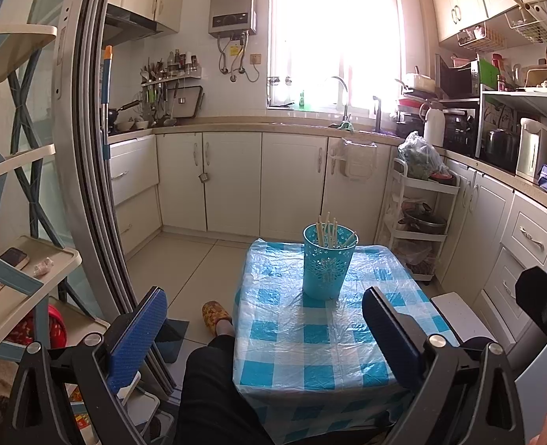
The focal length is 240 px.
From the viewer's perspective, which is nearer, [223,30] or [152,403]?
[152,403]

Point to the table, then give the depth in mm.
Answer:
(316,343), 443 mm

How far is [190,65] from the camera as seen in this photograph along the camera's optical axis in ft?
5.018

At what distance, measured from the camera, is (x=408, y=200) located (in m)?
1.224

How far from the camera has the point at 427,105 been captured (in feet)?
3.769

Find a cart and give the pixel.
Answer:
(418, 235)

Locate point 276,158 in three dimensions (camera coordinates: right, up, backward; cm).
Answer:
(1.6, 36.1, -133.5)

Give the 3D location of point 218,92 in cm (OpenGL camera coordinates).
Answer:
(-42.5, 102.8, -169.4)

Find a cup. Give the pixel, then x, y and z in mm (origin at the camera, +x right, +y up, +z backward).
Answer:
[327, 266], at (119, -96, -515)

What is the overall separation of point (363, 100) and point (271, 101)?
728 millimetres

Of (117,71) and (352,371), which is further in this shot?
(117,71)

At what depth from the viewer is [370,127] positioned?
162.7 centimetres

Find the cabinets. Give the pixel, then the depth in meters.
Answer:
(248,185), 1.428 meters

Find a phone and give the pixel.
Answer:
(12, 257)

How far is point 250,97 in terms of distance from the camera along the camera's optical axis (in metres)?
1.690

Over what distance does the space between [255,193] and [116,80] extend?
4.988ft

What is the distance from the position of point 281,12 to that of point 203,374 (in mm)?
2253

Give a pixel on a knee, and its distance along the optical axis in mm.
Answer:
(205, 390), 329 mm

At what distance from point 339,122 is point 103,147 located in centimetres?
161.7

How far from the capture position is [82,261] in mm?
376

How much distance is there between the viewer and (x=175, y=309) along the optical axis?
1029 mm

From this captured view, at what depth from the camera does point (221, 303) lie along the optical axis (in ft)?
3.612

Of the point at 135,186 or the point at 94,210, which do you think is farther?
the point at 135,186
